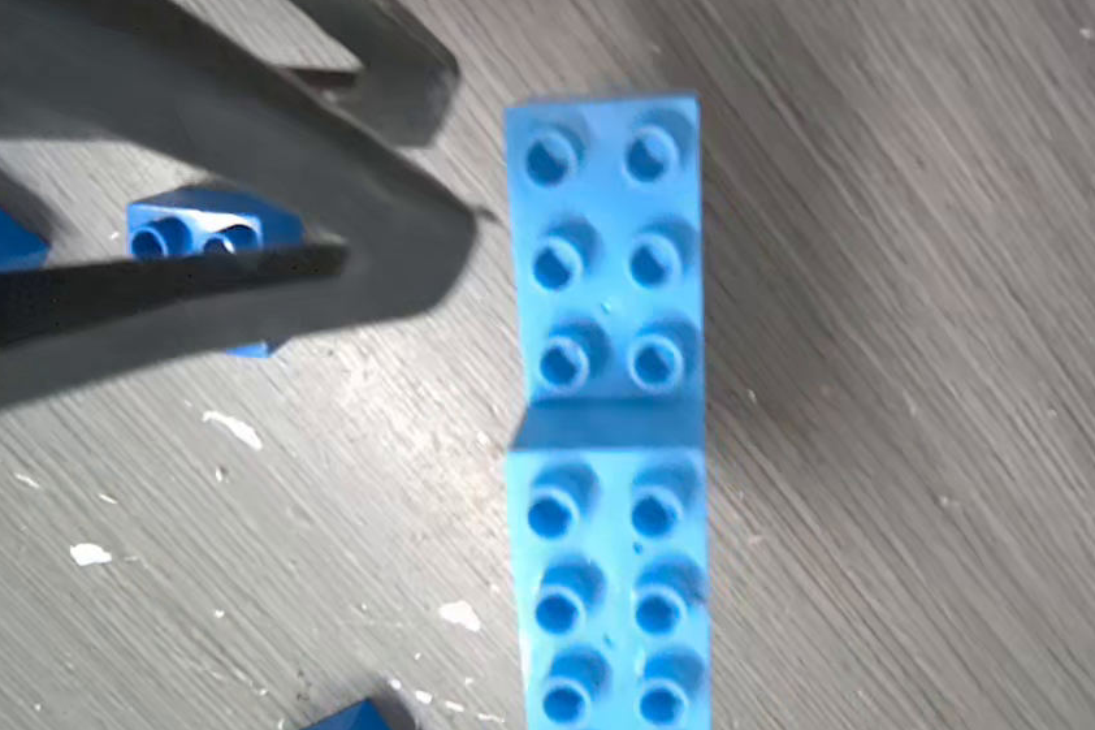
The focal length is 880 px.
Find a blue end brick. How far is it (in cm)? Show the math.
Pixel: (609, 454)
Endpoints: (508, 459), (703, 455)
Apparent size = √((703 − 508)² + (459 − 455)²) = 195 px
Real size ≈ 3.0 cm
Depth = focal length × real size ÷ apparent size = 880 × 3.0 ÷ 195 = 13.5 cm
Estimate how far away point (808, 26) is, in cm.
18.7
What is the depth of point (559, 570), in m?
0.136
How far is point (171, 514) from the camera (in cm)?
23.5
